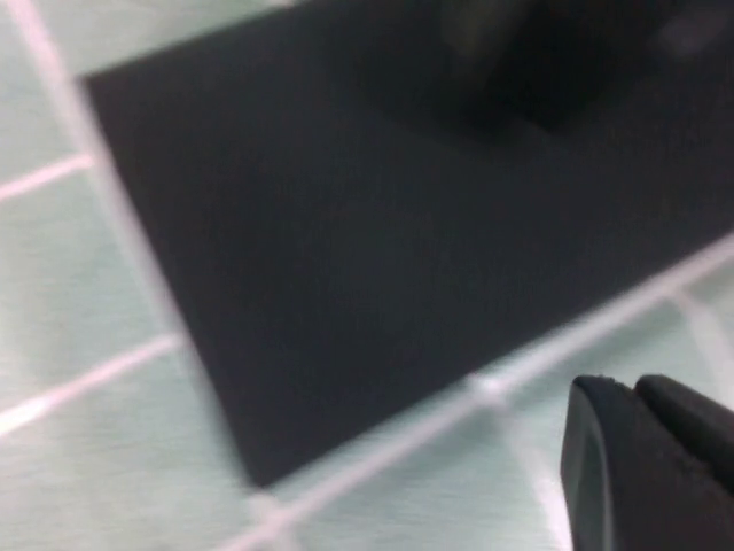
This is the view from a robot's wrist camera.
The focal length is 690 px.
Operator: Let me know the depth of the lid at (379,253).
A) 9.8 inches
B) 5.5 inches
Robot: B) 5.5 inches
Operator: The spot at pixel (619,406) vs the spot at pixel (475,169): is the first one farther from the camera?
A) No
B) Yes
Robot: A) No
Operator: Report the depth value at the spot at pixel (479,521).
A) 5.2 inches
B) 2.5 inches
C) 10.6 inches
Robot: A) 5.2 inches
